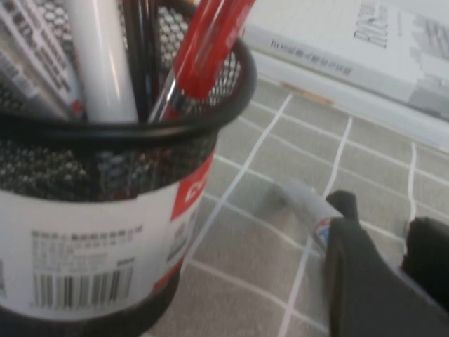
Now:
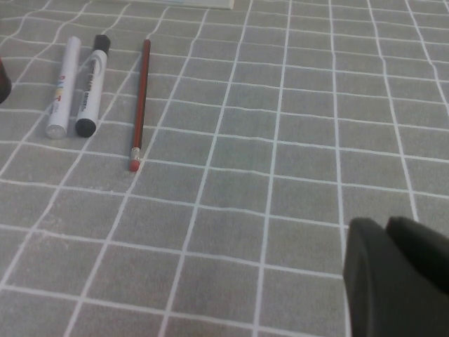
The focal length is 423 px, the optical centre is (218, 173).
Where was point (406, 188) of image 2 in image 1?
out of view
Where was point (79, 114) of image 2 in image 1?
out of view
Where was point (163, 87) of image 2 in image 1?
out of view
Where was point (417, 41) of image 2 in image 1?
out of view
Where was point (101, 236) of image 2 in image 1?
out of view
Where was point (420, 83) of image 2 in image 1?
out of view
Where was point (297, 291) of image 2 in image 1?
out of view
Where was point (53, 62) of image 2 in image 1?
[255, 222]
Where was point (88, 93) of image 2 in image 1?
out of view
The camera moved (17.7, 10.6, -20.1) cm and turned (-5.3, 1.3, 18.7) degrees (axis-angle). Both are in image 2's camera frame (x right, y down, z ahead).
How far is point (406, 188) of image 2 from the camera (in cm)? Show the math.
Match in image 1: out of view, so can't triangulate
Estimated depth ~ 29.9 cm
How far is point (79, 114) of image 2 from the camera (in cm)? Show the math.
Match in image 1: out of view, so can't triangulate
Estimated depth ~ 33.4 cm
